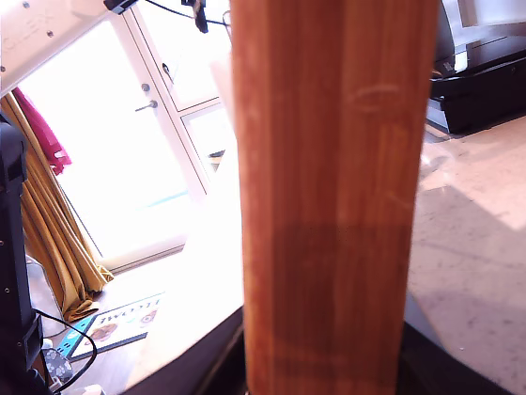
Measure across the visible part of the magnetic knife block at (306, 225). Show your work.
True size: about 3.6 cm
Edge pixels: (242, 225), (411, 225)
Size in the image = 411 - 242 = 169 px
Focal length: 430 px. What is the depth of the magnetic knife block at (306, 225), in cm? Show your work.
Depth = focal length * true size / size in the image = 430 * 3.6 / 169 = 9.2 cm
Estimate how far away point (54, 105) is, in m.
2.506
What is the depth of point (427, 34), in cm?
7.7
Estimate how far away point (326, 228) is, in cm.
9.0
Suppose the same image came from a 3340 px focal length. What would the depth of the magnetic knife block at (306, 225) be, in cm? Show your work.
Depth = focal length * true size / size in the image = 3340 * 3.6 / 169 = 71.1 cm
